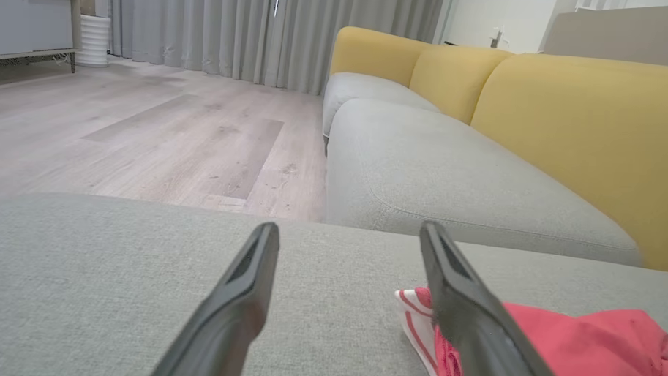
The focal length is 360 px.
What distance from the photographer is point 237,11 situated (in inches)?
130.30

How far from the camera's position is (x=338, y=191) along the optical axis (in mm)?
831

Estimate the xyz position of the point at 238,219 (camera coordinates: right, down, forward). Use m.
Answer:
(-0.102, 0.034, 0.384)

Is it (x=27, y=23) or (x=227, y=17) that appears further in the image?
(x=227, y=17)

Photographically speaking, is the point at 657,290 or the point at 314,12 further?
the point at 314,12

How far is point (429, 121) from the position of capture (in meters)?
1.209

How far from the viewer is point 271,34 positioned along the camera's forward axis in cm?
339.0

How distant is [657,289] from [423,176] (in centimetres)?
38.0

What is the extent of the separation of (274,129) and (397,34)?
1952 mm

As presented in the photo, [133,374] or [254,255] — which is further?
[133,374]

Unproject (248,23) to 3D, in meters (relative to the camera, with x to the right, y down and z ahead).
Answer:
(-0.783, -1.507, 3.356)

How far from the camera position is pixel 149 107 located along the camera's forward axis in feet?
6.708

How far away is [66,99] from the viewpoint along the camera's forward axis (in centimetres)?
187.9

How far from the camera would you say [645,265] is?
661mm

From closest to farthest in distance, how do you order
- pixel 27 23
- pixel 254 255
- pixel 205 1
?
pixel 254 255
pixel 27 23
pixel 205 1

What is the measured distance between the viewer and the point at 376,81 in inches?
89.46

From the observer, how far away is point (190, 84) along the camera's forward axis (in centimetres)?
285.1

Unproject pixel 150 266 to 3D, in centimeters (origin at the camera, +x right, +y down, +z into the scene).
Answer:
(-14.0, 6.0, 27.4)

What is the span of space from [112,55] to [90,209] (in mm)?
3767

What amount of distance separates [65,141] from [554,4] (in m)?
2.178

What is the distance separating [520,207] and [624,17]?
3.648ft

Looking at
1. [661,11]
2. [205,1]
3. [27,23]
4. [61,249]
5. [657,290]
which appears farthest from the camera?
[205,1]

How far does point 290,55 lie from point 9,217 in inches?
133.96
